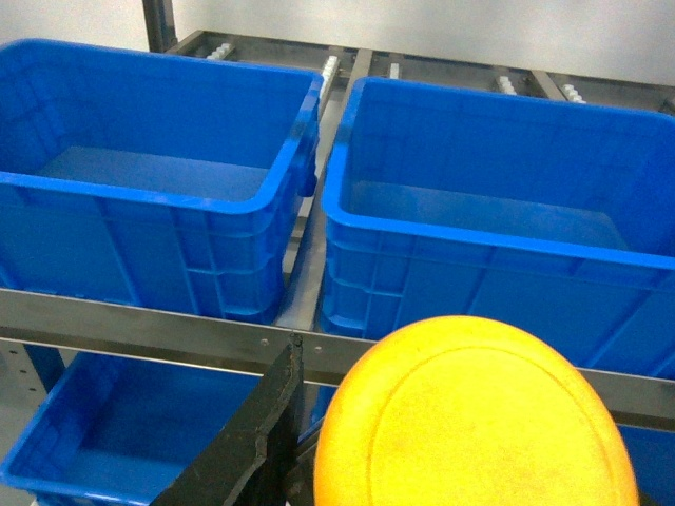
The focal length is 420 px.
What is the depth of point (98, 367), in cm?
86.0
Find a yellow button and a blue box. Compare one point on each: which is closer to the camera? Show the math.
Yellow button: at (460, 410), depth ≈ 6.4 cm
Blue box: at (158, 176), depth ≈ 62.8 cm
Comparison: 6.4 < 62.8
Closer to the camera: yellow button
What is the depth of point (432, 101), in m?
0.568
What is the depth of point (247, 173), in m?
0.651
